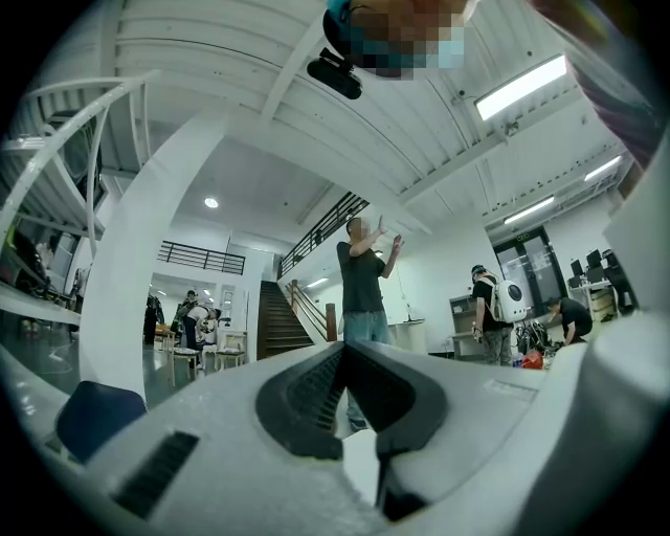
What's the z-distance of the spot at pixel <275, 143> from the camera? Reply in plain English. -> The spot at pixel <275, 143> appears at a camera distance of 1.15 m.
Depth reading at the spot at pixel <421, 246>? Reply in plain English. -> Seen from the camera, the spot at pixel <421, 246> lies at a depth of 2.98 m.
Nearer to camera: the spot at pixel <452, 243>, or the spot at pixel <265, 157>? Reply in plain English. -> In the depth comparison of the spot at pixel <452, 243> and the spot at pixel <265, 157>, the closer one is the spot at pixel <452, 243>.
